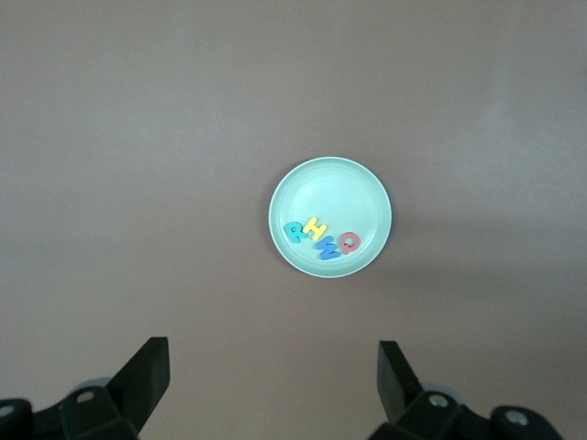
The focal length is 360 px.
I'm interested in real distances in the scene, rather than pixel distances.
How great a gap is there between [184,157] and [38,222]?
289 mm

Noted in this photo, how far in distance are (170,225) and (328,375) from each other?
391 millimetres

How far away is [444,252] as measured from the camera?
61.1 cm

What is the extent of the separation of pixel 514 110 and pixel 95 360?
2.800 ft

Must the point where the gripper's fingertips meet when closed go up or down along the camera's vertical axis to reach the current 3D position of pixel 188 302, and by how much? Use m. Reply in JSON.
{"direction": "down", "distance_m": 0.077}

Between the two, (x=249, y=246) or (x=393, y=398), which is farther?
(x=249, y=246)

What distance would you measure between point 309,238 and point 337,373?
0.255 metres

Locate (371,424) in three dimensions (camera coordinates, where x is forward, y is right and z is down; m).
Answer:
(0.656, 0.139, 0.374)

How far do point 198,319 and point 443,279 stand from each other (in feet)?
1.439

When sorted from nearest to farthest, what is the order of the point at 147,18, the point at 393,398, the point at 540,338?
the point at 393,398, the point at 147,18, the point at 540,338

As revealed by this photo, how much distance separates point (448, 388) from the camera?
64.3 cm

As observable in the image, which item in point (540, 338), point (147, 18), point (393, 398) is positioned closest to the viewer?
point (393, 398)

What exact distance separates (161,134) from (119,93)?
95mm

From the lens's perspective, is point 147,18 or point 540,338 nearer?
point 147,18

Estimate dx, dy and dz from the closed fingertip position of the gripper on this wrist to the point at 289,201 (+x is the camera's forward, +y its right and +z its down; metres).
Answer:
(0.434, -0.002, -0.100)

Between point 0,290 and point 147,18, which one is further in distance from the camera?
point 0,290

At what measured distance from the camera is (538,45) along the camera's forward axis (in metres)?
0.564

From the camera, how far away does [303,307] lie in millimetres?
630

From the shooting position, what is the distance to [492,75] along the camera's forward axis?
572 millimetres

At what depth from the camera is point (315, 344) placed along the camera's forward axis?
2.093 feet

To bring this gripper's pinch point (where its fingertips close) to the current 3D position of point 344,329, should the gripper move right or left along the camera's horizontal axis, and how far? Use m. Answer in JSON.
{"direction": "right", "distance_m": 0.096}

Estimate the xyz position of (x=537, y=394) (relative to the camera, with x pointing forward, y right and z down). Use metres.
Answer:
(0.641, 0.439, 0.311)

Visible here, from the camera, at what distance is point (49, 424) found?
100mm

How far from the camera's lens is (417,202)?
60.1 centimetres

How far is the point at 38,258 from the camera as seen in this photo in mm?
629

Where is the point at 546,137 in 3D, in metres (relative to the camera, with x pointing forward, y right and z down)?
(0.582, 0.413, -0.144)

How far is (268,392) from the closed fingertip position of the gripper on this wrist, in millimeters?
550
